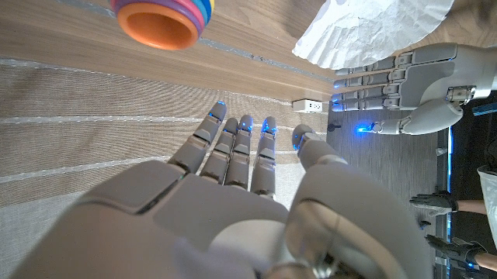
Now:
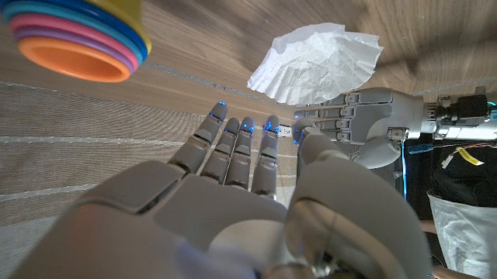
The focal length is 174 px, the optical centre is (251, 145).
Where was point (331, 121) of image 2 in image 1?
[376, 87]
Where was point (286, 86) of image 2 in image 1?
[332, 49]
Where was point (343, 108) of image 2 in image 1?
[392, 71]
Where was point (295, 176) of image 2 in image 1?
hidden
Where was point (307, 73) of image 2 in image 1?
[356, 31]
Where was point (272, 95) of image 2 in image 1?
[314, 61]
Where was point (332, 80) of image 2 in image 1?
[386, 37]
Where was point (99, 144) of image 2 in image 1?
[147, 122]
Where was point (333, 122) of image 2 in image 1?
[379, 89]
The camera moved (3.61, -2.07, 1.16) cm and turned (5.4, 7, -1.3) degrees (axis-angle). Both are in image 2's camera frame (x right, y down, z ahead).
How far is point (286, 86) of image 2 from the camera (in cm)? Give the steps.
In image 1: (332, 49)
Lens distortion: small, but non-square pixels can throw off triangulation
Depth: about 28.5 cm
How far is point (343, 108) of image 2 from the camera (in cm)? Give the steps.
In image 1: (392, 71)
Lens distortion: small, but non-square pixels can throw off triangulation
Depth: about 33.5 cm
